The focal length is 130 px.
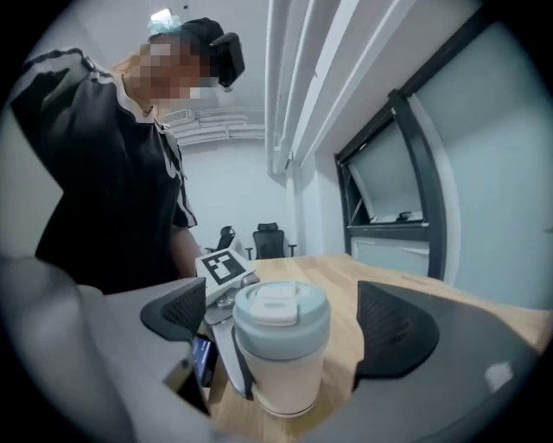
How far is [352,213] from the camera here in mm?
1278

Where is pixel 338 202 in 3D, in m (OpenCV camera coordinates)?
(0.645, -0.214, 1.338)

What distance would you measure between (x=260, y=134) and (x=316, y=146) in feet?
4.543

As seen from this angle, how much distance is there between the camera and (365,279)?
17.35 inches

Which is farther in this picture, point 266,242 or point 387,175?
point 266,242

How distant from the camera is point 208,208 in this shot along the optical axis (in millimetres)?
2261

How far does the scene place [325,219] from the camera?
1315 millimetres

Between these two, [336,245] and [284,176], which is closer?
[336,245]

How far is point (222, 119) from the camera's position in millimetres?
1921

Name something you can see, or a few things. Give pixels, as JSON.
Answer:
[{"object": "cup", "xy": [281, 364]}, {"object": "light blue-green lid", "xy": [281, 312]}]

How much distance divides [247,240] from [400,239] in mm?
2125

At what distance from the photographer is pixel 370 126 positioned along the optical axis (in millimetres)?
774

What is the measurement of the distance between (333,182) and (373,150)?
521mm

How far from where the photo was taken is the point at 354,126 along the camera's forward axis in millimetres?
874

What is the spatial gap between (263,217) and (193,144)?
2267 mm

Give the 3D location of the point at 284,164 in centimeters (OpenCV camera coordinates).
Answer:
(9.1, -89.4, 195.2)

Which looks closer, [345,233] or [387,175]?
[387,175]

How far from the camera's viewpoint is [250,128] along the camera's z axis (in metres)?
1.973
